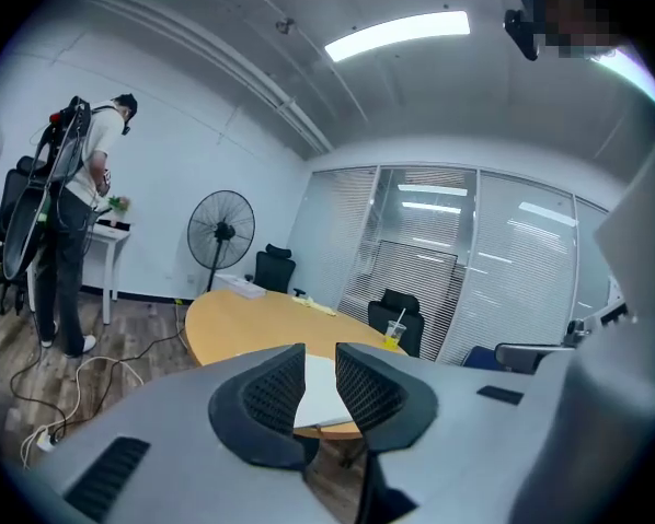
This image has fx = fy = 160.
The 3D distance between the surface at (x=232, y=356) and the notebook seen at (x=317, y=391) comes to 0.22 m.
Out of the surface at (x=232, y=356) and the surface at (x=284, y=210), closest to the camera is the surface at (x=232, y=356).
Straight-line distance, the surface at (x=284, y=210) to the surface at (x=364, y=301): 1.71 m.
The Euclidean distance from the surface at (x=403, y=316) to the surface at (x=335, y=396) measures 1.13 m.
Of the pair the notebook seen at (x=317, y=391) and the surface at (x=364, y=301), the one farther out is the surface at (x=364, y=301).
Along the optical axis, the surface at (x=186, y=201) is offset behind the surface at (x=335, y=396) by 1.10 m.
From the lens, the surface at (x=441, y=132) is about 1.44 m away.
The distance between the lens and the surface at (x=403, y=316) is 1.25 m.
